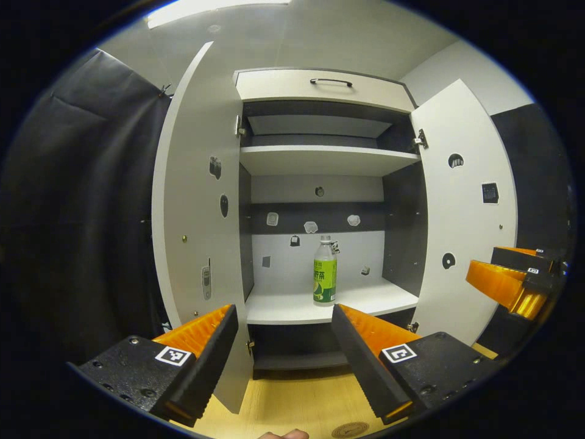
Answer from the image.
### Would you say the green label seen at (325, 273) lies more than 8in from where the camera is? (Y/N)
Y

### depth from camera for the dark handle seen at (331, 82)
15.9in

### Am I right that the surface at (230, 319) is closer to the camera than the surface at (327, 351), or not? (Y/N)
Y

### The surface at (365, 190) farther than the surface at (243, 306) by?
11.9in

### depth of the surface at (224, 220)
11.8in

